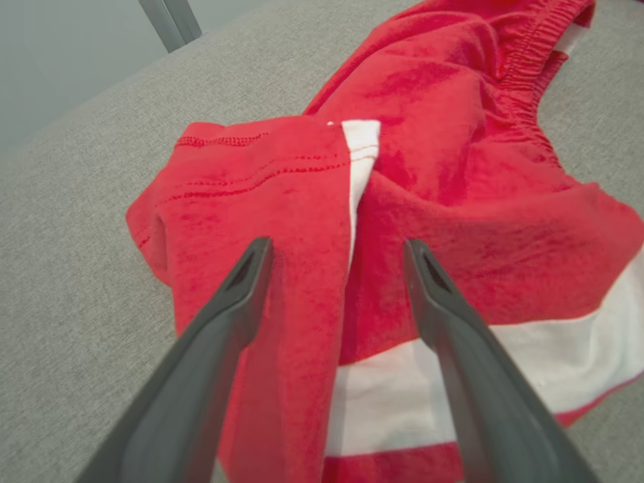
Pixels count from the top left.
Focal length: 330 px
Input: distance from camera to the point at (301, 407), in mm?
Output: The camera is 95 mm from the point at (301, 407).
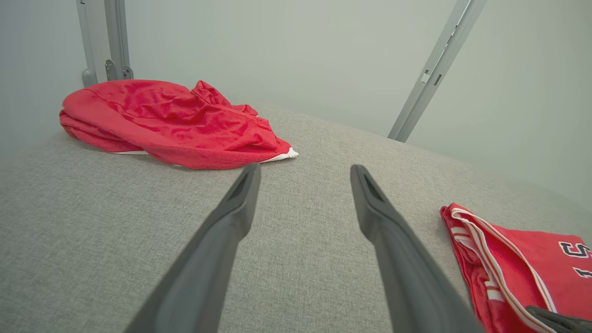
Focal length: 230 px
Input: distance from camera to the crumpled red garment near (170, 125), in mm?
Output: The camera is 299 mm from the crumpled red garment near (170, 125).
